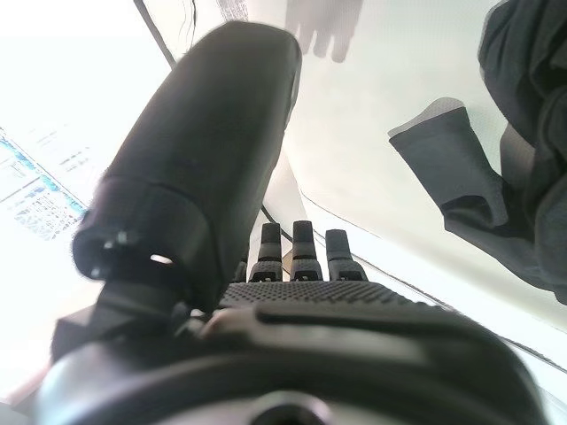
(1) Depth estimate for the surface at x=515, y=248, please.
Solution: about 0.284 meters
